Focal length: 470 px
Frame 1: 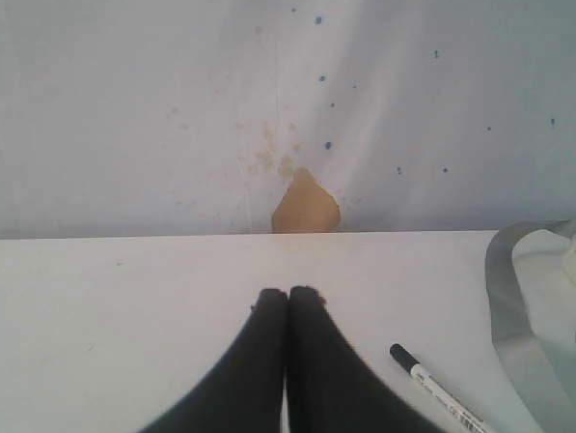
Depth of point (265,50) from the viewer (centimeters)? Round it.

68 centimetres

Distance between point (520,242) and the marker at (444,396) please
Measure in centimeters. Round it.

38 centimetres

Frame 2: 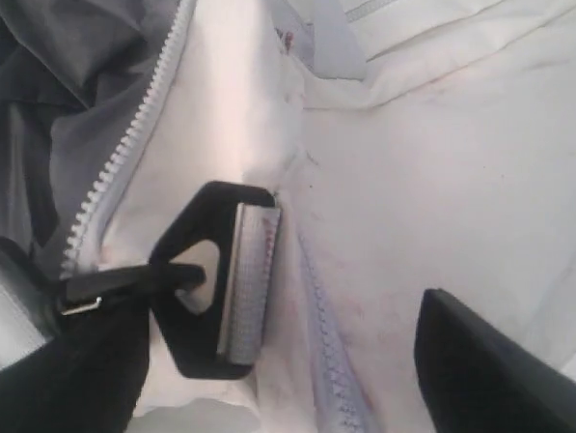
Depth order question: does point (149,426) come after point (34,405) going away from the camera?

yes

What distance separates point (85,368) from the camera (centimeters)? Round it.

8 centimetres

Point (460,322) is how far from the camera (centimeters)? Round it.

10 centimetres

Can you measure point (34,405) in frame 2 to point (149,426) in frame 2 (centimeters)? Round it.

19 centimetres

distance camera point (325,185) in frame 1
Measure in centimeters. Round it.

78 centimetres

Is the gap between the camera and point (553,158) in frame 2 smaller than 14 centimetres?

no

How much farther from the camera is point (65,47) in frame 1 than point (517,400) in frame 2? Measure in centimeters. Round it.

60 centimetres

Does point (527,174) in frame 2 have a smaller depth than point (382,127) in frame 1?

yes

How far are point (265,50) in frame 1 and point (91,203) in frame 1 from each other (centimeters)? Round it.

38 centimetres

